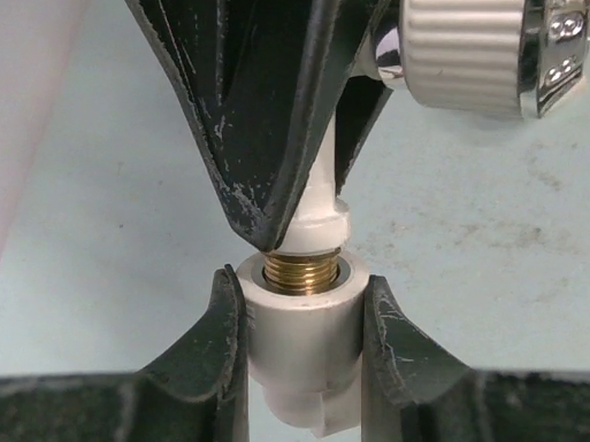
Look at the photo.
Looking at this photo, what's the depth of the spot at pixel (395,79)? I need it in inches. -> 3.8 inches.
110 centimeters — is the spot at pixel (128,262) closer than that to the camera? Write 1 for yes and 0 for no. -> 1
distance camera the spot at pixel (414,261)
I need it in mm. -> 343 millimeters.
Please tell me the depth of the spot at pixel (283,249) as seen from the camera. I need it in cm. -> 12.1 centimeters.
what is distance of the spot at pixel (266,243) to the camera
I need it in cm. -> 11.8 centimeters.
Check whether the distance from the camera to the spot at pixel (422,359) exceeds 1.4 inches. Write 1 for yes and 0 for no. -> 1
